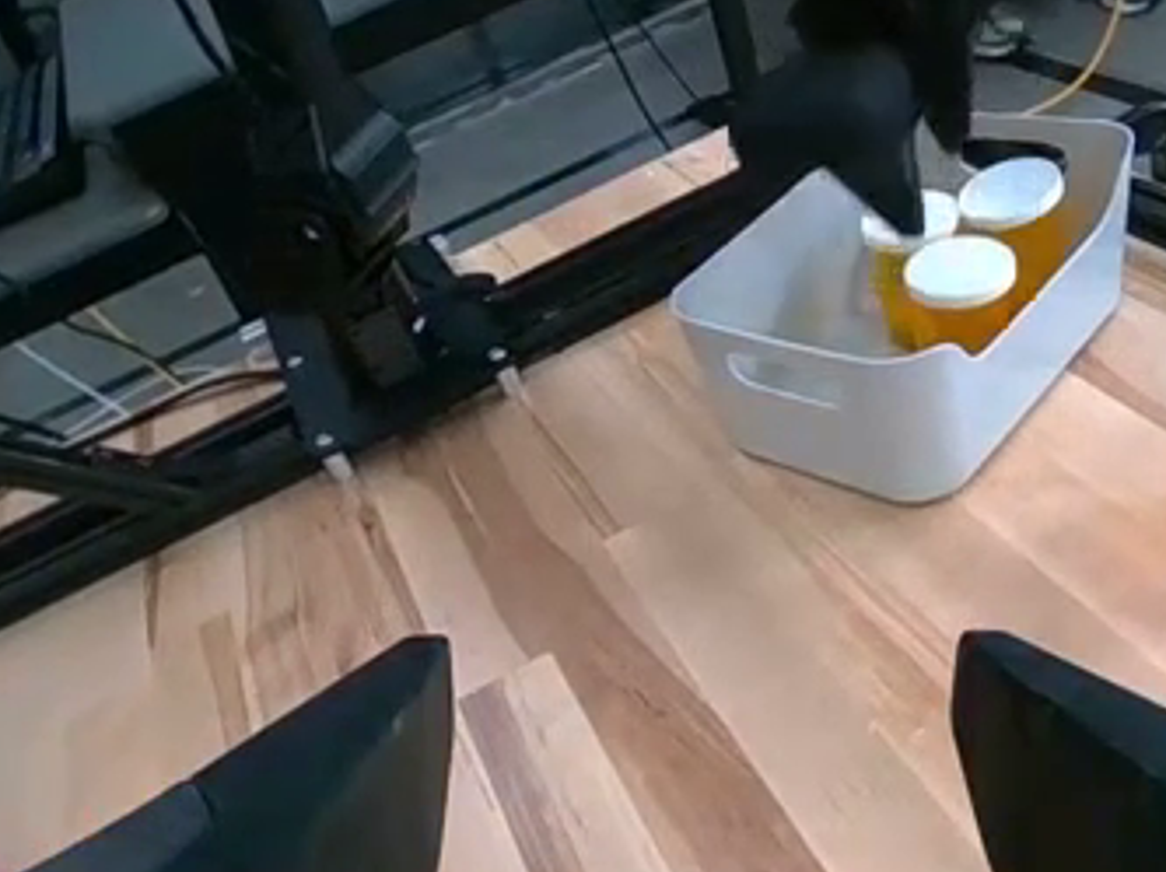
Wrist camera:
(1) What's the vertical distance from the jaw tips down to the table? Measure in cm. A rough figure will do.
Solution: 25 cm
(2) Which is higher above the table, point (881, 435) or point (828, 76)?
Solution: Point (828, 76)
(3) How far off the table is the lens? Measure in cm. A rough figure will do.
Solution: 34 cm
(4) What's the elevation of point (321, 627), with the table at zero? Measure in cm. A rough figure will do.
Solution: 0 cm
